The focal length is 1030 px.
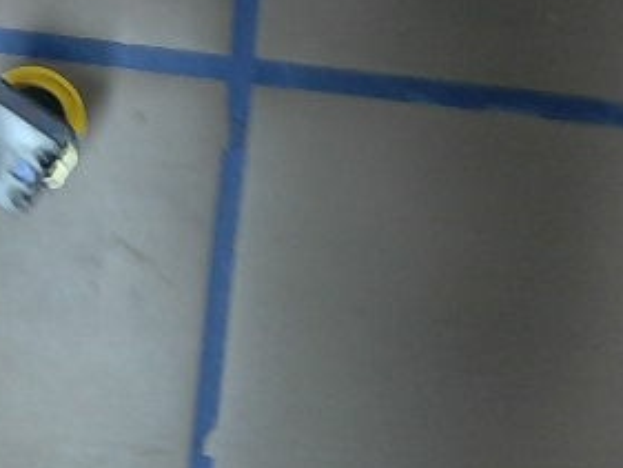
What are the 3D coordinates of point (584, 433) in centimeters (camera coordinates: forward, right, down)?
(44.6, 11.1, 8.1)

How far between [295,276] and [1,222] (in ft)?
0.396

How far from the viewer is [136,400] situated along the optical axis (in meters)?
0.426

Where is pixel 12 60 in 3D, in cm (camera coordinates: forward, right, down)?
(38.7, -11.6, -6.7)

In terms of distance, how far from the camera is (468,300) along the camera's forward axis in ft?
1.401

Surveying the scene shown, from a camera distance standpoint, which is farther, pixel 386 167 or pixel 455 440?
pixel 455 440

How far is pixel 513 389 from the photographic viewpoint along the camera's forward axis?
17.26 inches

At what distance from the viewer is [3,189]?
0.325 meters

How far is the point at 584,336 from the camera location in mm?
435

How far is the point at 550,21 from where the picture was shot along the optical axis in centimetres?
40.1

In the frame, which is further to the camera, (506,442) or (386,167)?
(506,442)

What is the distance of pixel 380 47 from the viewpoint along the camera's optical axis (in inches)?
15.67

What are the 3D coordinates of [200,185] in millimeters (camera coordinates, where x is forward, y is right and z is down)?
(405, -44, -19)

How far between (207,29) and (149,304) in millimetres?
114

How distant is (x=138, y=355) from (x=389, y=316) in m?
0.103

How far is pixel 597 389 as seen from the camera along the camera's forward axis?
44.1 centimetres

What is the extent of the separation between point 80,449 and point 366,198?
158 millimetres

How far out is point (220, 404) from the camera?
1.410ft

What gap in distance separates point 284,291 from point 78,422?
0.102 m

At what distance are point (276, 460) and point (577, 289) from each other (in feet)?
0.462
